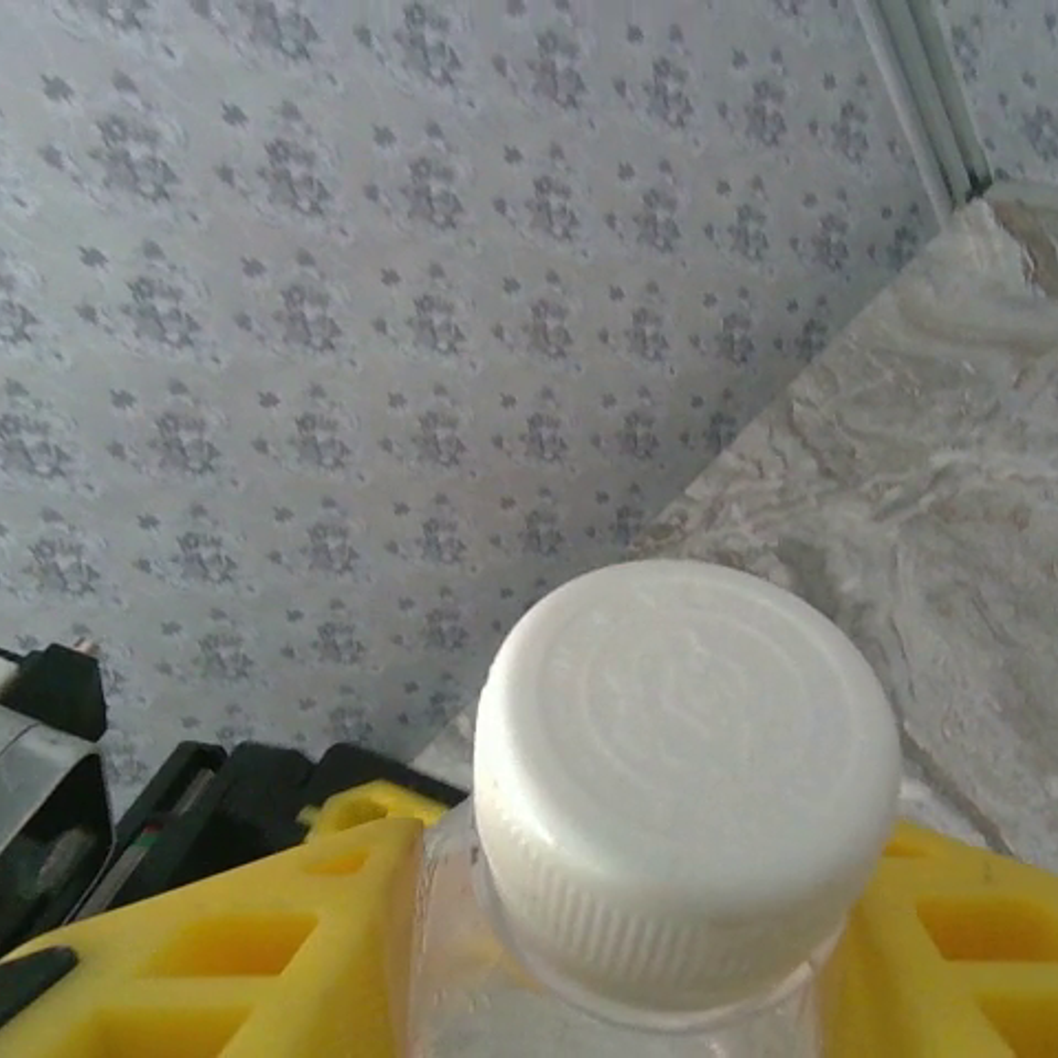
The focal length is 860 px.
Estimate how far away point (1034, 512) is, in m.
0.52
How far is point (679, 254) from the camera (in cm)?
66.6
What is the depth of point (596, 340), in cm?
66.7
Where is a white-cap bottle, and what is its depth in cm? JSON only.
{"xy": [646, 880], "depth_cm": 5.6}
